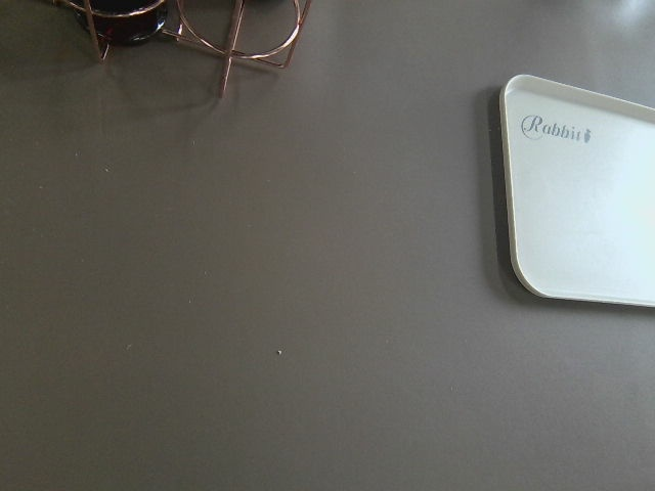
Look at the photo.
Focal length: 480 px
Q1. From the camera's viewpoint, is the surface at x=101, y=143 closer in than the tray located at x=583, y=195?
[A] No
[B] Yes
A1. [B]

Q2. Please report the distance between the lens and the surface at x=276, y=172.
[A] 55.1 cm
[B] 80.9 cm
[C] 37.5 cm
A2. [C]

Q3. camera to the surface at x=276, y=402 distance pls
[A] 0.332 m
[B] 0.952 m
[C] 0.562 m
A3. [A]

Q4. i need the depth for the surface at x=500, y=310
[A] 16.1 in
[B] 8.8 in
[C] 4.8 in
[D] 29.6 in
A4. [A]

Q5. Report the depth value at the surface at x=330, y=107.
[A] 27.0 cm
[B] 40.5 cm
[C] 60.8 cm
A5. [B]

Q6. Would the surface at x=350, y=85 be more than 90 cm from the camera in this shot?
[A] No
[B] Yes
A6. [A]

